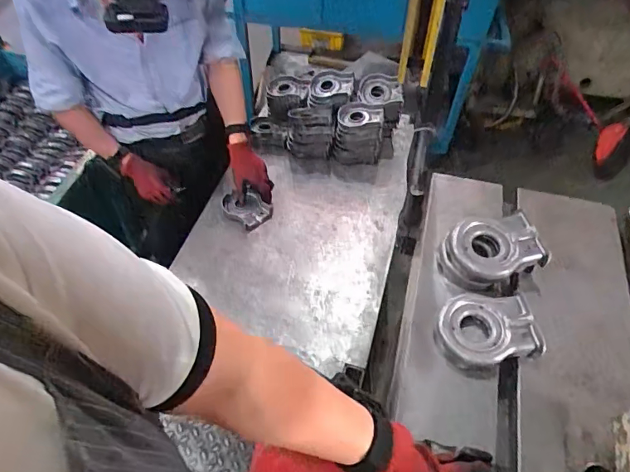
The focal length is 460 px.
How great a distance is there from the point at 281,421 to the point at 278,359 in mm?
58

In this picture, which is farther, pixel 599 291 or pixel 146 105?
pixel 146 105

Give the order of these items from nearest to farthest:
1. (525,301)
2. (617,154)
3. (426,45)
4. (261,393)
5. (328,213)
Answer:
(261,393) < (525,301) < (426,45) < (328,213) < (617,154)

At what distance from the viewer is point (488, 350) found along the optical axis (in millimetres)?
584

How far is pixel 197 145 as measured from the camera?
1224mm

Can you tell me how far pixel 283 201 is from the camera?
1.23 metres

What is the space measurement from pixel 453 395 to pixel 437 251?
8.59 inches

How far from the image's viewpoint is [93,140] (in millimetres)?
1180

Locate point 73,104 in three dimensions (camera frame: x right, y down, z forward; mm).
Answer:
(-575, -313, 1103)

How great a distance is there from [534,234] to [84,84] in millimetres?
977

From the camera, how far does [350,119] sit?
4.234ft

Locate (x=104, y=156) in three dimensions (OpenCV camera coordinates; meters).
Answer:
(-0.552, -0.208, 1.218)

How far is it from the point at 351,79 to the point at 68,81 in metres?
0.74

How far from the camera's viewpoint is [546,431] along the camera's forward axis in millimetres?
543

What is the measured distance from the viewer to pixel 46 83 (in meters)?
1.05

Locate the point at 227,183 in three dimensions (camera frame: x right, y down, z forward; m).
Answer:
(-0.234, -0.141, 1.242)

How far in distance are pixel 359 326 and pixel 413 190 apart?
367 millimetres

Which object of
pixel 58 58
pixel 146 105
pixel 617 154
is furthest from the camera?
pixel 617 154

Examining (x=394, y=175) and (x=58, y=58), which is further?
(x=394, y=175)

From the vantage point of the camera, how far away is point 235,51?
111.0 cm

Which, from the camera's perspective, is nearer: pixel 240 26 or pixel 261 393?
pixel 261 393

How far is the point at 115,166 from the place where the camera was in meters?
1.22

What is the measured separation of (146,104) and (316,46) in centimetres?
173.5
